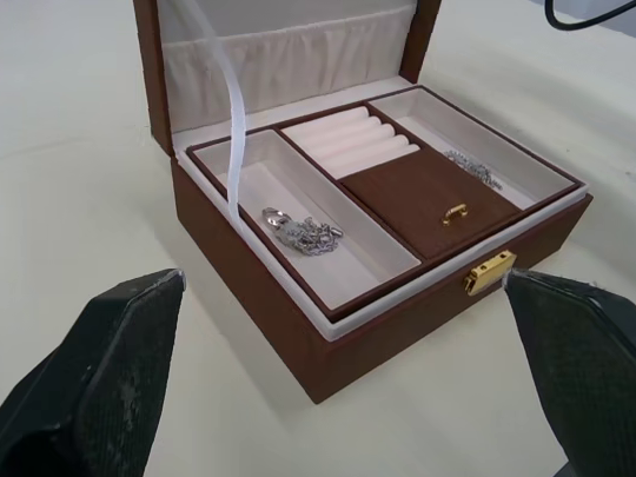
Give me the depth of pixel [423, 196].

281 mm.

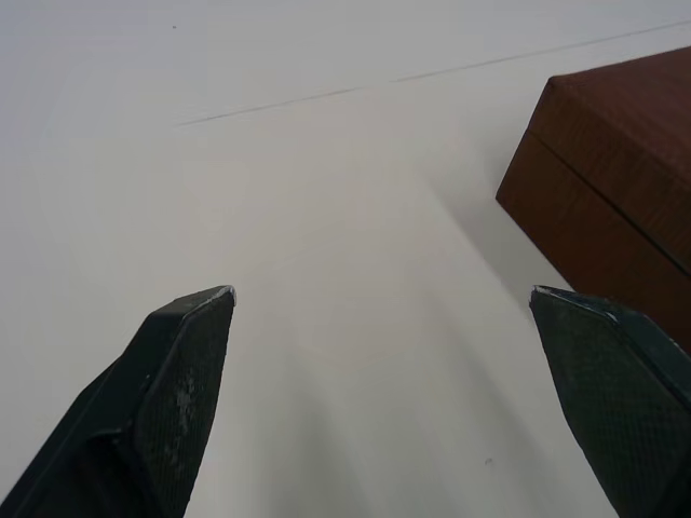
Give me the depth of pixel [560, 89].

197 mm.

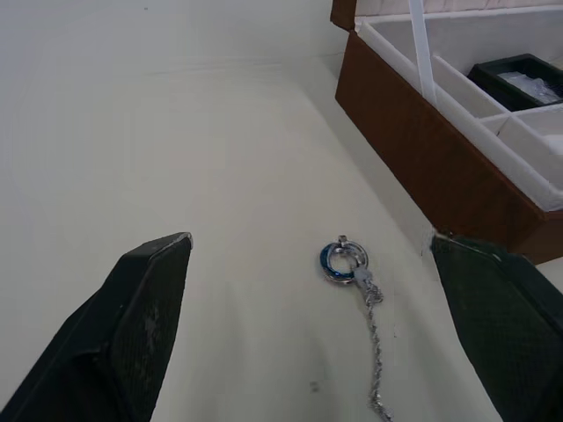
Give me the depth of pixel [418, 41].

173 mm.

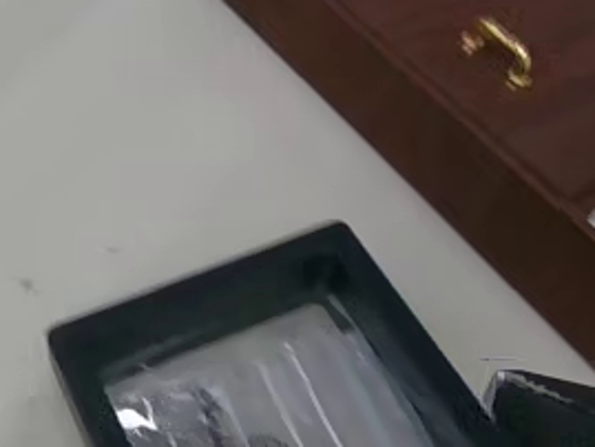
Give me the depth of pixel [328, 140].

241 mm.

